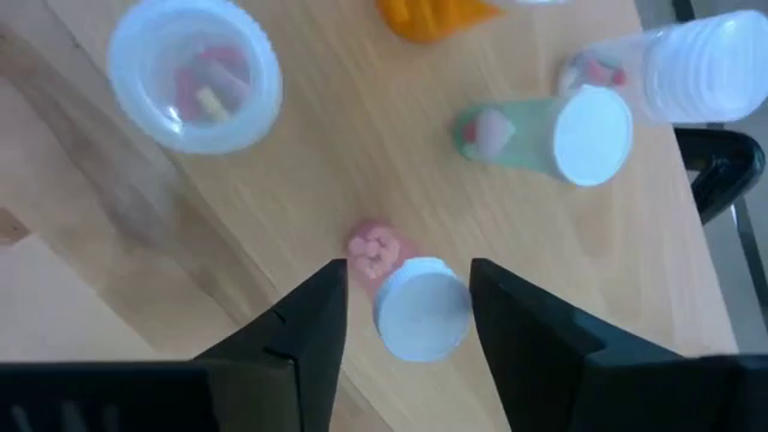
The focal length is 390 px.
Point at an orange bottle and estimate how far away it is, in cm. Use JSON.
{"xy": [423, 19], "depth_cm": 13.5}
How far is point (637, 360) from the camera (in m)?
0.06
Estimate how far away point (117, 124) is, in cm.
16.2
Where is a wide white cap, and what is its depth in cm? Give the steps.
Pixel: (593, 115)
Edges: (589, 184), (596, 86)
Span in the image = sqrt((596 - 589)^2 + (184 - 86)^2) = 98 px
Actual span ≈ 2.6 cm
Depth = focal length * actual span / span in the image = 390 * 2.6 / 98 = 10.3 cm
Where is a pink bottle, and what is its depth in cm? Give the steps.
Pixel: (417, 292)
Edges: (374, 319), (435, 258)
Span in the image = sqrt((435 - 374)^2 + (319 - 258)^2) = 86 px
Actual span ≈ 2.2 cm
Depth = focal length * actual span / span in the image = 390 * 2.2 / 86 = 10.0 cm
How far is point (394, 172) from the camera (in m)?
0.15
